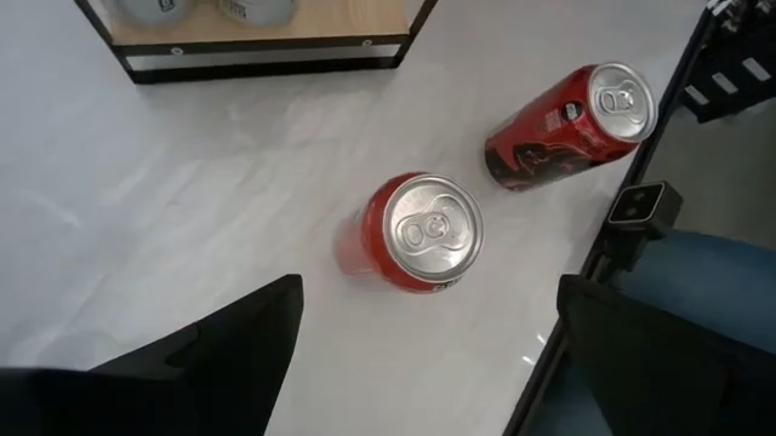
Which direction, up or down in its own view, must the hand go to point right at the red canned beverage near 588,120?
Up
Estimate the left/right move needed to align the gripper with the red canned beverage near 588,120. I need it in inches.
Right 4.3 inches
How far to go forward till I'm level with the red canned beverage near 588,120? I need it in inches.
5.7 inches
